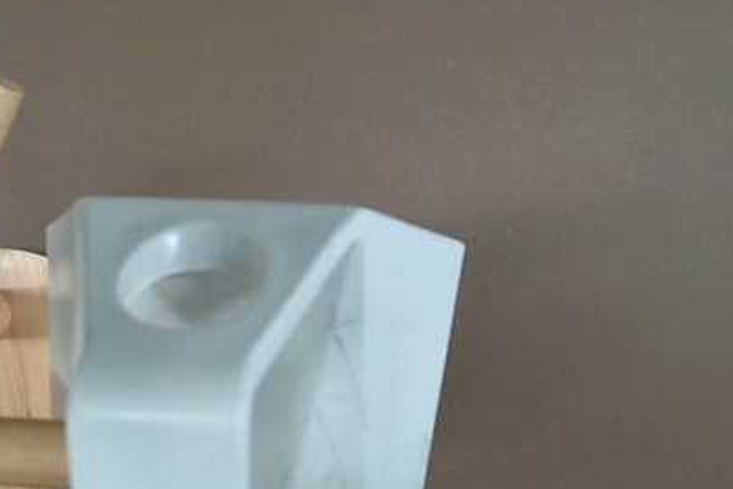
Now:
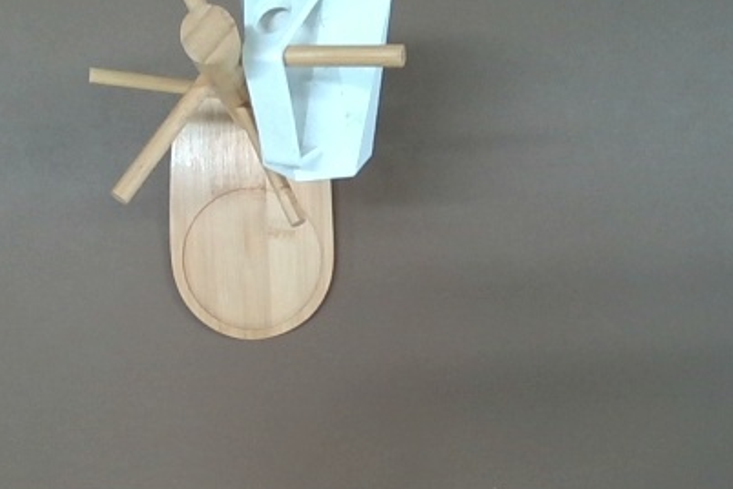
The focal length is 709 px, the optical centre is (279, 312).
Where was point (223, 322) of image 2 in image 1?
out of view
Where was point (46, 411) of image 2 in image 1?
out of view
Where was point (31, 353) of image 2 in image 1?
out of view
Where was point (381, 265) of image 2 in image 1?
out of view
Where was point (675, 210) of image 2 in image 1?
[632, 366]
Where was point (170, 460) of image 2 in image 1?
out of view
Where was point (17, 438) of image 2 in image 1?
out of view
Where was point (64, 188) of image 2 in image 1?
out of view
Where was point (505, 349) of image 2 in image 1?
out of view
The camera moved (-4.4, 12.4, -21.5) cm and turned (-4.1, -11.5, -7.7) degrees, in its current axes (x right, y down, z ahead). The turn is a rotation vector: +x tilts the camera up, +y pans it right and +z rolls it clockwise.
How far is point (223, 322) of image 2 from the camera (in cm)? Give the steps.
Same point in image 1: out of view, so can't triangulate
Depth by eye ≈ 60.8 cm
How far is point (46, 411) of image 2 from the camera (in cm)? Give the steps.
Same point in image 1: out of view, so can't triangulate
Depth by eye ≈ 63.1 cm
